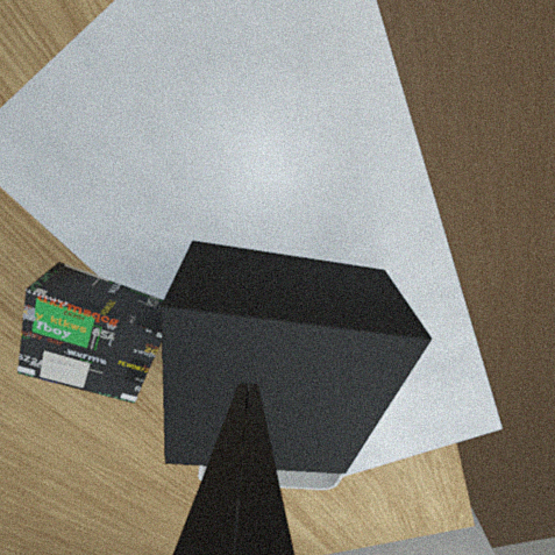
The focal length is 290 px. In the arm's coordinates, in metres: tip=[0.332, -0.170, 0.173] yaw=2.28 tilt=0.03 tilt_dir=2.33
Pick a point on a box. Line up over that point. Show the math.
Box: pixel (287, 343)
Where the gripper would land: (256, 231)
Error right in the image ≈ 0.021 m
Error up in the image ≈ -0.039 m
Image right, in the arm's axes = (cos(yaw), sin(yaw)) = (cos(2.28), sin(2.28)) = (-0.651, 0.759)
Image up, in the arm's axes = (-sin(yaw), cos(yaw)) = (-0.759, -0.651)
Move = error right × image right + error up × image up = 0.021 × (-0.651, 0.759) + (-0.039) × (-0.759, -0.651) = (0.016, 0.041) m
Goal = tip + move = (0.332, -0.170) + (0.016, 0.041) = (0.348, -0.129) m
Distance to move = √(0.016² + 0.041²) = 0.044 m
Lined up before moving (within 0.02 m)? 0.044 ≥ 0.02, so no
